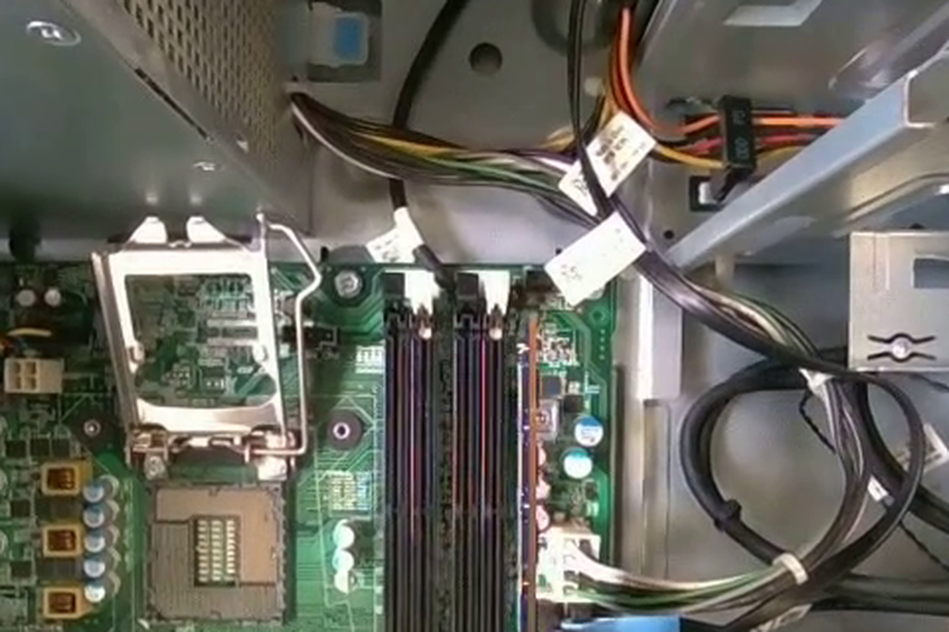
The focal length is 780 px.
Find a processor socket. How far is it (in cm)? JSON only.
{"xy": [214, 544], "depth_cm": 23.4}
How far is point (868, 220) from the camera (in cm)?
17.8
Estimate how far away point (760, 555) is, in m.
0.23
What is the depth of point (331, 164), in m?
0.24
